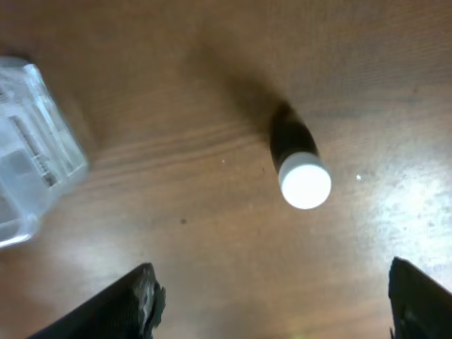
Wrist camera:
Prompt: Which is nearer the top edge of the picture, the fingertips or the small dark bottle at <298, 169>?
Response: the small dark bottle at <298, 169>

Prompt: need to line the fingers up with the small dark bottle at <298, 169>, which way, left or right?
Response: right

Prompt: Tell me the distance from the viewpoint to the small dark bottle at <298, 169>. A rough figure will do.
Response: 0.17 m

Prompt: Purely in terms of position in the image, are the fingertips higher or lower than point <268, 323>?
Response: higher

